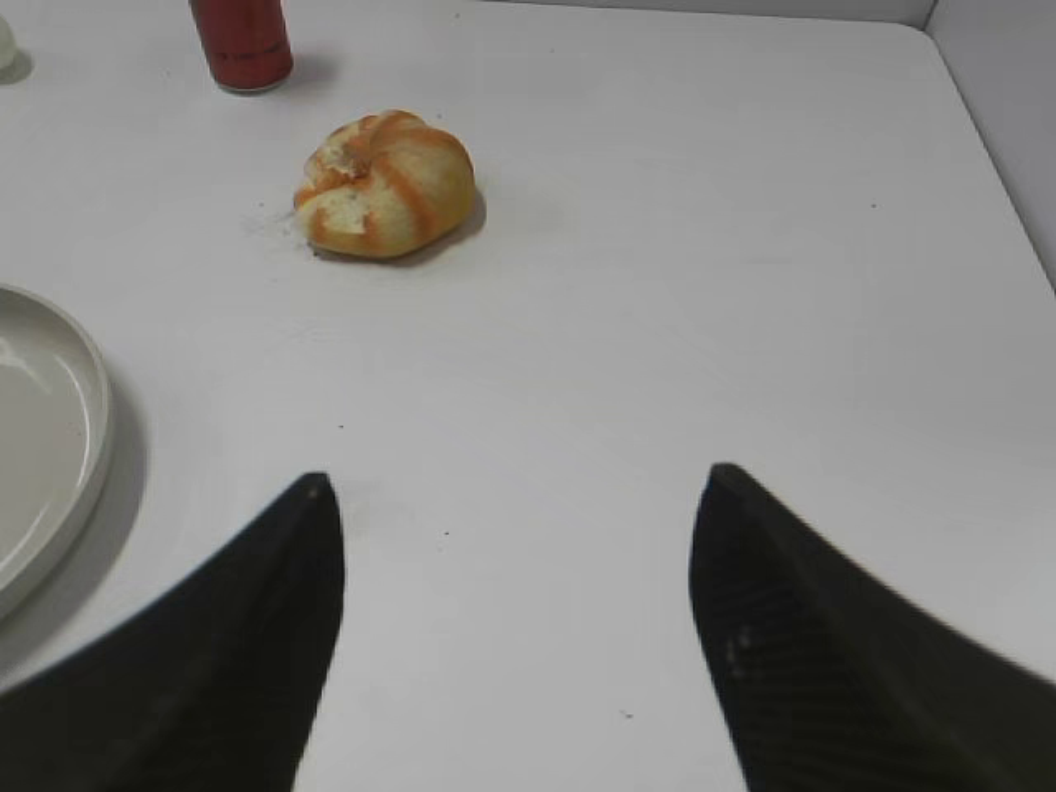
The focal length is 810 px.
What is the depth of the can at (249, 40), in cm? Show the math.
Actual span ≈ 5.6 cm
Edge pixels: (203, 50), (287, 33)
Span in the image = √((287 − 203)² + (50 − 33)²) = 86 px
Depth = focal length × actual span ÷ span in the image = 810 × 5.6 ÷ 86 = 52.7 cm
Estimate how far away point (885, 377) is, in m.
0.383
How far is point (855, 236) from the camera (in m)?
0.444
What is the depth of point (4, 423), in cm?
38.4
